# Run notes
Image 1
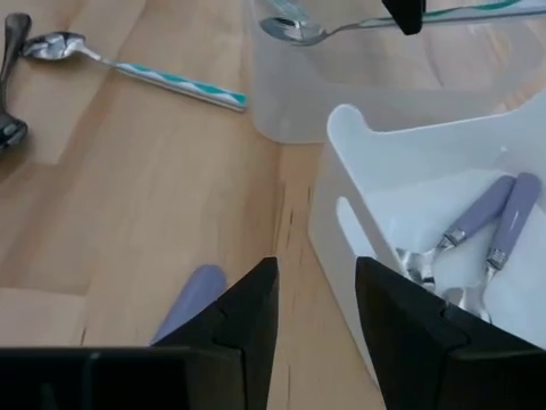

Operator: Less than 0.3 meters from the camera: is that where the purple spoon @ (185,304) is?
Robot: Yes
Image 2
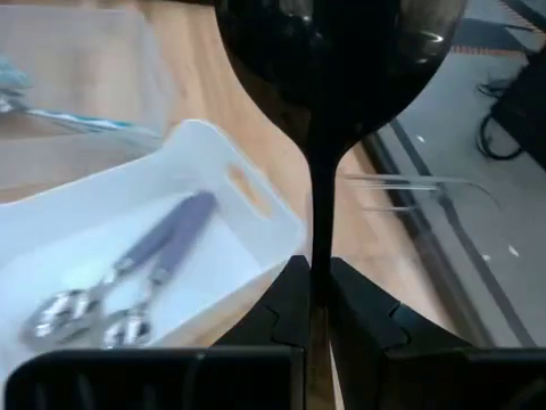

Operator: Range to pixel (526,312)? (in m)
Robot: 1.475 meters
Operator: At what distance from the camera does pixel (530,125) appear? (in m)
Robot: 2.032 meters
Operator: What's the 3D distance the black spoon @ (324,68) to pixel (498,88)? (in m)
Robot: 3.001 meters
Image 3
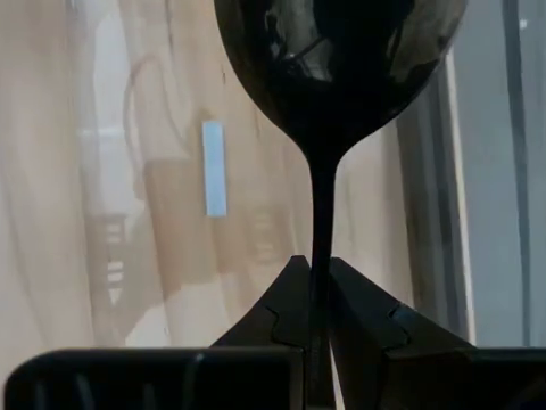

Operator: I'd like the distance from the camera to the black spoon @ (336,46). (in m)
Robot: 0.072 meters
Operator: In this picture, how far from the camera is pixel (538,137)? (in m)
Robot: 0.225 meters
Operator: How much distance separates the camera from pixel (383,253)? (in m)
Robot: 0.200 meters
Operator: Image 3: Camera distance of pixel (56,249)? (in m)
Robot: 0.163 meters
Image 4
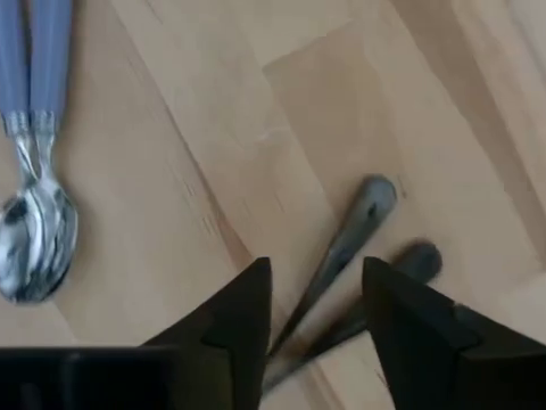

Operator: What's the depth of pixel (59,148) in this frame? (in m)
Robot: 0.174 meters
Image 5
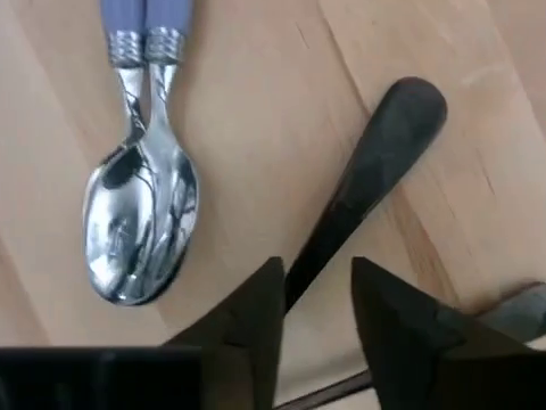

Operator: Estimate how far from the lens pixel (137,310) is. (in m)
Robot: 0.128 meters
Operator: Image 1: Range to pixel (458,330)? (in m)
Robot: 0.063 meters
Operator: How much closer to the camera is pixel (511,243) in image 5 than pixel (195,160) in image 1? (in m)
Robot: 0.137 meters
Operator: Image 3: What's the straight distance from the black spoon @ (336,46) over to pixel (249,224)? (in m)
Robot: 0.121 meters
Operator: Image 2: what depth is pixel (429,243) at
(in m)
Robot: 0.369 meters
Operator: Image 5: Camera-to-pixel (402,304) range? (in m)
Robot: 0.074 meters
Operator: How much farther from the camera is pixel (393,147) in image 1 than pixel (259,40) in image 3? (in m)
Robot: 0.141 meters
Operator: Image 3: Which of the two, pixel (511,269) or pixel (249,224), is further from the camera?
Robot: Pixel (511,269)
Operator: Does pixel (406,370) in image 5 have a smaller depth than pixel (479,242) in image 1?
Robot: Yes
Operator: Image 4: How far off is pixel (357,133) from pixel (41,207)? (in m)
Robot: 0.145 meters
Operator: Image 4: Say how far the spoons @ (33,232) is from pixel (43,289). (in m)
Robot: 0.025 meters
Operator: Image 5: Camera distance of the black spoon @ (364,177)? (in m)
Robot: 0.105 meters
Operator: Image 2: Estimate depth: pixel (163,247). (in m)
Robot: 0.308 meters
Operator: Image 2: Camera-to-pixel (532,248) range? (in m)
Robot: 1.689 meters
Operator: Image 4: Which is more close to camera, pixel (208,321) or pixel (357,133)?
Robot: Pixel (208,321)
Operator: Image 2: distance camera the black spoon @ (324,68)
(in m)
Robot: 0.077 meters
